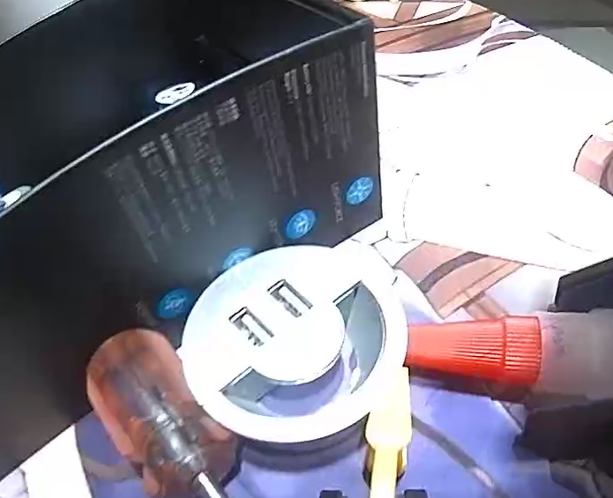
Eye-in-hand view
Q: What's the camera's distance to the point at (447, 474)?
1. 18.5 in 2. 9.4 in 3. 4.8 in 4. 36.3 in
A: 3
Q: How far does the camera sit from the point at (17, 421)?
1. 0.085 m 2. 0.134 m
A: 2
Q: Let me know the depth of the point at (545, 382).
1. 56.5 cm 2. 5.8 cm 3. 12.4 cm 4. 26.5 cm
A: 3
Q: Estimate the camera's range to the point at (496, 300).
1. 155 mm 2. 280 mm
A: 1
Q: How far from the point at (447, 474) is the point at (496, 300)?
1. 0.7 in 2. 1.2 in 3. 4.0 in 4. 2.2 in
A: 4
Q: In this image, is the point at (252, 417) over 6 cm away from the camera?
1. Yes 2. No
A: 1
